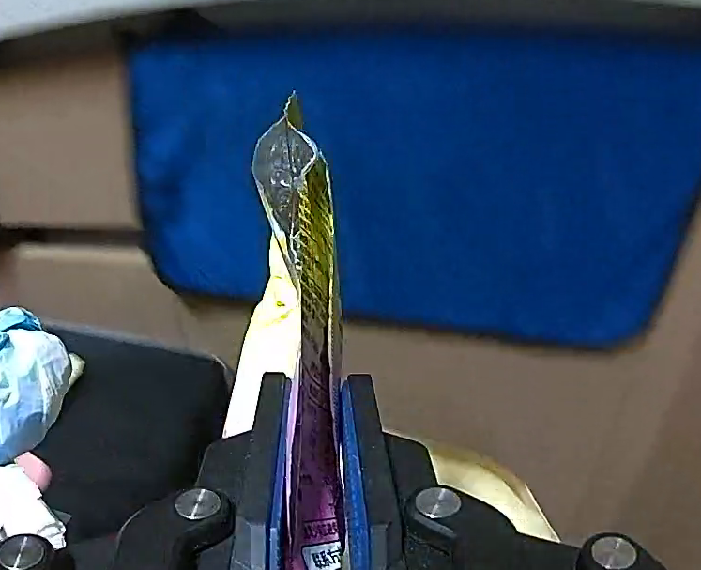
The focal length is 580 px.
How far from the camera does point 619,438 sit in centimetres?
45.7

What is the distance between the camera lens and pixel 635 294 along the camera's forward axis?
0.362 meters

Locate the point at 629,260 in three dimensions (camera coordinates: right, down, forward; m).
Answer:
(0.183, -0.013, 0.348)

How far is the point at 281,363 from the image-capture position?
0.432 ft

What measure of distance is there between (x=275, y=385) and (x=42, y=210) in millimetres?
372

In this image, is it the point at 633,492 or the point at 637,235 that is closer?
the point at 637,235

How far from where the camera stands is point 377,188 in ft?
1.134

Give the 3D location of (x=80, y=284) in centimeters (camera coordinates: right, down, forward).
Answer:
(-22.3, 0.2, 44.2)

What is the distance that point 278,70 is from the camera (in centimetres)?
31.2

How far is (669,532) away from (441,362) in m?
0.261

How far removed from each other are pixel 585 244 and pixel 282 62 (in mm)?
216

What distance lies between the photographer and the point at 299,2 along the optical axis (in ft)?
0.966

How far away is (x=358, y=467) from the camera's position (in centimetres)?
9.5

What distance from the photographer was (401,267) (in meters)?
0.377

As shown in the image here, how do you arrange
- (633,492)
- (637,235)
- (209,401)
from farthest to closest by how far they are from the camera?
1. (633,492)
2. (209,401)
3. (637,235)

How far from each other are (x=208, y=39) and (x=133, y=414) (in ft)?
0.903

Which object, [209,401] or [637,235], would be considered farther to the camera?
[209,401]

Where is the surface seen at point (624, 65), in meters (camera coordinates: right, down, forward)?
(0.155, -0.119, 0.279)

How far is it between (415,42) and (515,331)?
8.28 inches

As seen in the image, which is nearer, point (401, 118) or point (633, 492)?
point (401, 118)

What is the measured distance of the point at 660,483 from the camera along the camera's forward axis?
0.442 meters

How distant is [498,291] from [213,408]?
230 mm

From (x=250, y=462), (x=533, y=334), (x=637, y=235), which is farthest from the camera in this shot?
(x=533, y=334)
